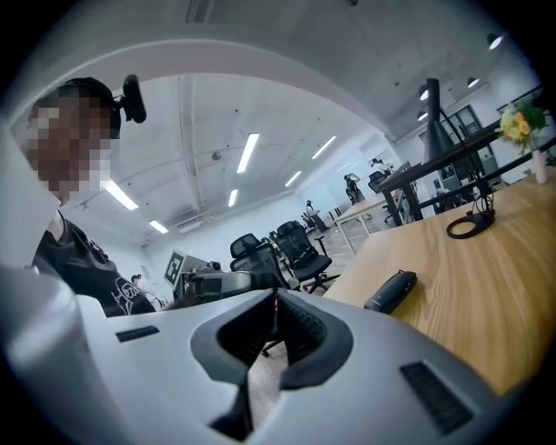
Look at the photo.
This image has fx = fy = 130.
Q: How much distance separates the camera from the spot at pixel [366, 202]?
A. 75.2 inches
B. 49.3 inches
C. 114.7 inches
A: A
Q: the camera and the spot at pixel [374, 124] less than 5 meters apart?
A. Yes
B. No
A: A
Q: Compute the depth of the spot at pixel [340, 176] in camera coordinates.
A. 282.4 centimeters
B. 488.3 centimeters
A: B
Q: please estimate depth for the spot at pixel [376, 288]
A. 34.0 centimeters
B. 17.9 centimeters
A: A
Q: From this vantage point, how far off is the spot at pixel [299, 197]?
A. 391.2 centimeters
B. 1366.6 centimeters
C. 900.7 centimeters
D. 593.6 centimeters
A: D
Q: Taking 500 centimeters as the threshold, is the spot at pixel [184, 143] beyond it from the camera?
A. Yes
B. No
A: B
